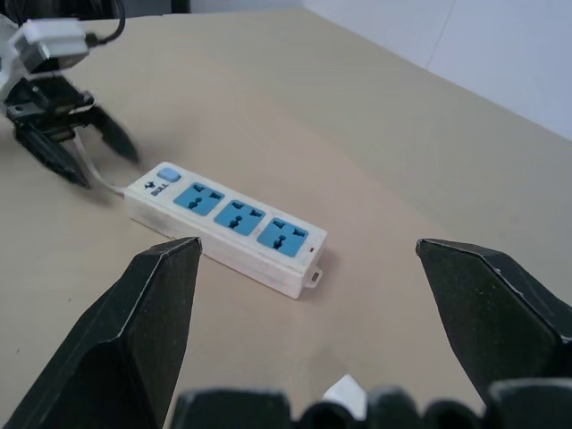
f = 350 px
The spot at pixel (56, 138) appears at a camera distance of 0.311m.
Measured from the camera, the spot at pixel (440, 244) is 0.090m away.
The straight-line distance between the spot at pixel (21, 55) and the spot at pixel (440, 244) is 0.334m.
